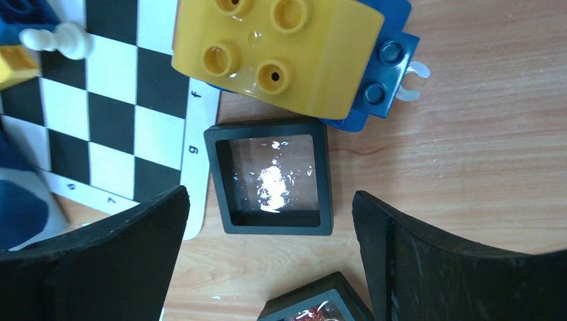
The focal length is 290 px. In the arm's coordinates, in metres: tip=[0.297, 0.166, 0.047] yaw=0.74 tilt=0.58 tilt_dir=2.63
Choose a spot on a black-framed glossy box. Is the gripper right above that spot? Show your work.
Black-framed glossy box: pixel (274, 197)
Where the gripper would land: (283, 169)
Gap right in the picture ≈ -0.007 m
Gap up in the picture ≈ -0.021 m
Picture right, in the arm's axes = (cos(yaw), sin(yaw)) = (cos(0.74), sin(0.74)) = (0.738, 0.674)
Picture up, in the arm's axes = (-sin(yaw), cos(yaw)) = (-0.674, 0.738)
Move = gap right * picture right + gap up * picture up = -0.007 * (0.738, 0.674) + (-0.021) * (-0.674, 0.738) = (0.009, -0.020) m
Target = tip + move = (0.297, 0.166) + (0.009, -0.020) = (0.306, 0.146) m
Length of the move = sqrt(0.009^2 + (-0.020)^2) = 0.022 m
Lined up (within 0.02 m)? 0.022 >= 0.02, so no
